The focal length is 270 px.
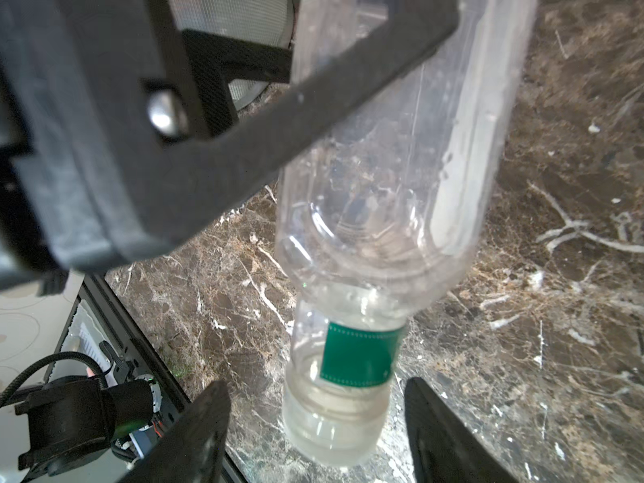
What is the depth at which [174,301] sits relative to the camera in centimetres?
41.9

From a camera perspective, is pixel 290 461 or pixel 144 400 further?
pixel 144 400

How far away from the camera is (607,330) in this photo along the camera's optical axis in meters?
0.202

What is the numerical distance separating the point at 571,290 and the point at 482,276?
0.194 feet

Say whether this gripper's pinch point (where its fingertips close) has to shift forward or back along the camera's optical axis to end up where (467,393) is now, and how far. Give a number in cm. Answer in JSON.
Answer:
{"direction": "forward", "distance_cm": 14.0}

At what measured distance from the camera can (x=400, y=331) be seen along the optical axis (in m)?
0.086

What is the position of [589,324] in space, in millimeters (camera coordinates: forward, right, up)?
(207, 201, -58)

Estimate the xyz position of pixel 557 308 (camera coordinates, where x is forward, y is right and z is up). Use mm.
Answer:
(216, 184, -49)

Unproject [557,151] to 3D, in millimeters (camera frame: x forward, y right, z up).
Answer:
(228, 196, 71)

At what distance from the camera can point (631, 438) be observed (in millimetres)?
190

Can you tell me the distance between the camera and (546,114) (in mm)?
235

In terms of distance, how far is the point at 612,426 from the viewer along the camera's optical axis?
0.195 metres

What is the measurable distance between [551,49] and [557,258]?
17.2 cm

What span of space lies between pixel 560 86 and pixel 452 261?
261 millimetres

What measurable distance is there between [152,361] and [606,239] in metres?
0.557

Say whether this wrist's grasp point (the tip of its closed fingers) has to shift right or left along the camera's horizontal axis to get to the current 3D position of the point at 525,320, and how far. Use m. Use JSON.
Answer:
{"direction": "right", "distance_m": 0.168}

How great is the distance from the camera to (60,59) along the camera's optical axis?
39 mm

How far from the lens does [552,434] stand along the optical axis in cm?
20.8

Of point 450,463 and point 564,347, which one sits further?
point 564,347

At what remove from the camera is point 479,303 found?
23.9 cm

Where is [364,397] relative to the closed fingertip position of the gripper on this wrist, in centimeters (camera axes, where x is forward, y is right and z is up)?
(-0.7, 1.7, 0.3)

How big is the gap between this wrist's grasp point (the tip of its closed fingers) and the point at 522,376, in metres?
0.212

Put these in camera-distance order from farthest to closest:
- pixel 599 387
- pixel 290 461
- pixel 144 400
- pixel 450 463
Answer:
pixel 144 400, pixel 290 461, pixel 599 387, pixel 450 463

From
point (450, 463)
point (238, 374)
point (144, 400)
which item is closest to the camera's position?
point (450, 463)

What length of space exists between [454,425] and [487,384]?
203 mm

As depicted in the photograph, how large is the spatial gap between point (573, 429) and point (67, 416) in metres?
0.475

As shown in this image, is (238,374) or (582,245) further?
(238,374)
